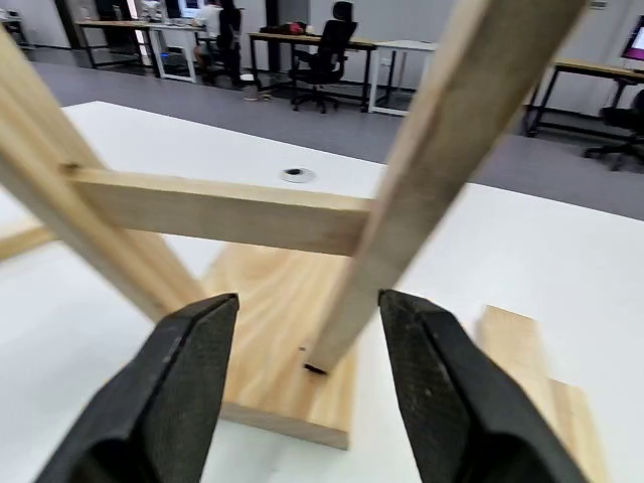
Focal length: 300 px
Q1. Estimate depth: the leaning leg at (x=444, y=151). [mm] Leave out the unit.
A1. 68

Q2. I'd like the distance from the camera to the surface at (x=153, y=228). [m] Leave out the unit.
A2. 0.120

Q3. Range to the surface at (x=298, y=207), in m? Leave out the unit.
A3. 0.099

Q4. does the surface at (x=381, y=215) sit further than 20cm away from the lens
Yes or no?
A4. No

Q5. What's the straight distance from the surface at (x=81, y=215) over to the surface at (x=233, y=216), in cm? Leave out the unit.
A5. 5.8

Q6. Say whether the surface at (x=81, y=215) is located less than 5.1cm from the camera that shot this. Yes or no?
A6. No

